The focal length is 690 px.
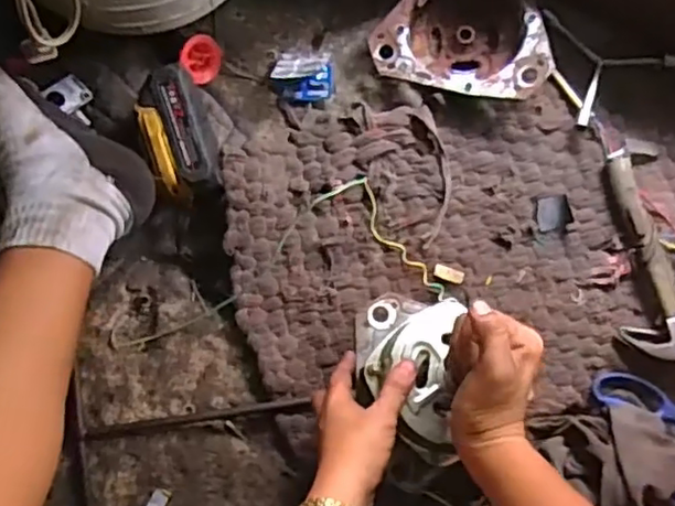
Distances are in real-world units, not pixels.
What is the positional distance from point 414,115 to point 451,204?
9.5 cm

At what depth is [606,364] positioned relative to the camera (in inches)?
25.55

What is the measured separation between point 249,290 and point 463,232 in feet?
0.707

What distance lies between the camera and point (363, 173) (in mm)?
673

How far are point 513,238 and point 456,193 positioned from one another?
0.071m

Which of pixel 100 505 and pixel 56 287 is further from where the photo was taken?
pixel 100 505

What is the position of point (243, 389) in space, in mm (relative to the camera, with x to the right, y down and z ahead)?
(-91, 132, 662)

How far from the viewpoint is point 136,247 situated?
0.676 meters

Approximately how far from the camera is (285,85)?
700mm

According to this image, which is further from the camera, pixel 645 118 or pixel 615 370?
pixel 645 118

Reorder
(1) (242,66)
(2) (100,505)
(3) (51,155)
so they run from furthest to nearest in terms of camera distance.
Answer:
1. (1) (242,66)
2. (2) (100,505)
3. (3) (51,155)

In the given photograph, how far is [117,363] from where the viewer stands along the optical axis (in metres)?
0.678

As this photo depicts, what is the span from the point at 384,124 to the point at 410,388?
0.903ft

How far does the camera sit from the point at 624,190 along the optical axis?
65.7 centimetres

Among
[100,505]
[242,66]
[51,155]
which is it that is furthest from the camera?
[242,66]

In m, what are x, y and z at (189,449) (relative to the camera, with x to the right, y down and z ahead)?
(-0.144, 0.190, 0.659)

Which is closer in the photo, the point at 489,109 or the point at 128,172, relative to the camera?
the point at 128,172

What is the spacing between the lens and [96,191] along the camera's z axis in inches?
22.22

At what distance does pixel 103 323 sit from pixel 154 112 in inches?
8.40

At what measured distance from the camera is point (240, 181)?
2.122 ft

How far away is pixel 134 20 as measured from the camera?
0.642m

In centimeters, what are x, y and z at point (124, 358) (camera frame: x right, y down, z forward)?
(-21.2, 10.5, 68.1)

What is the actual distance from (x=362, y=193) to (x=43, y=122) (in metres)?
0.291
